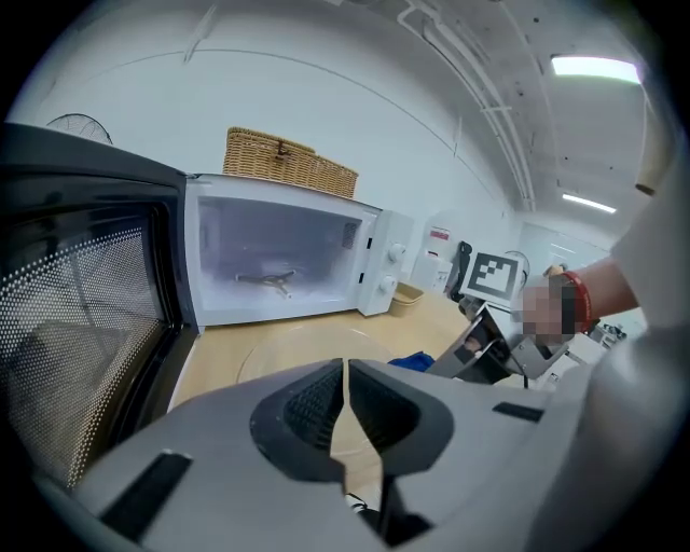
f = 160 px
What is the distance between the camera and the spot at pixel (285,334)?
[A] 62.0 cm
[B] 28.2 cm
B

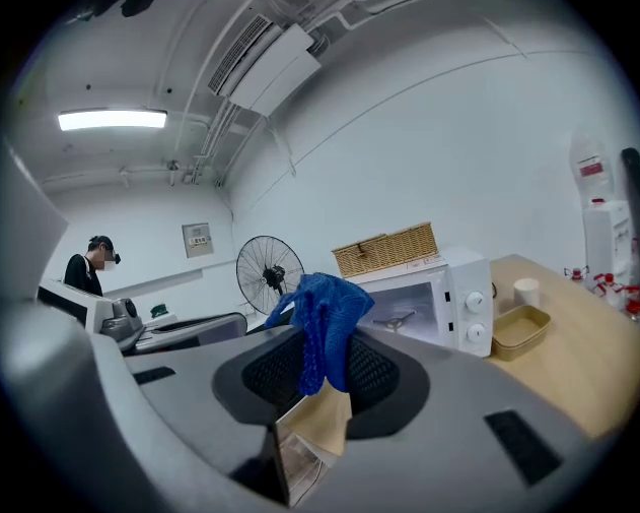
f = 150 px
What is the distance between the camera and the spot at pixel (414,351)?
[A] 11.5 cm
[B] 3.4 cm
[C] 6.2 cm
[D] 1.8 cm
C

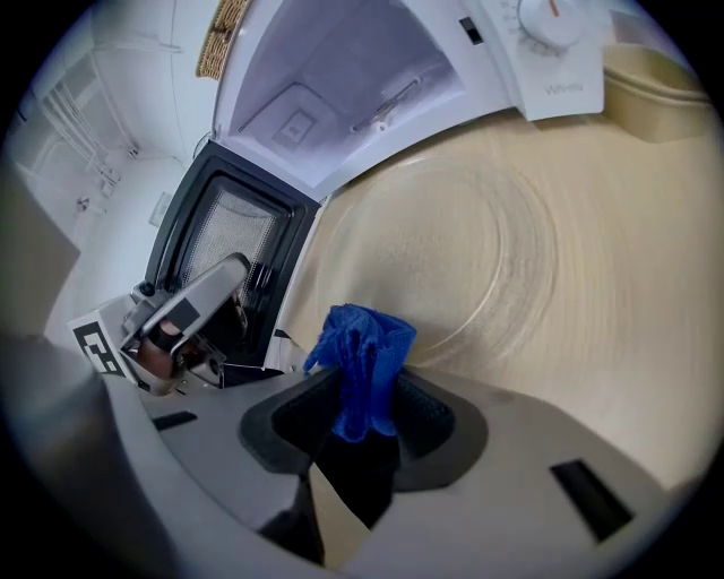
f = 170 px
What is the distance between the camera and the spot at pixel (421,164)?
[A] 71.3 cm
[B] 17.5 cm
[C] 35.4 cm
B

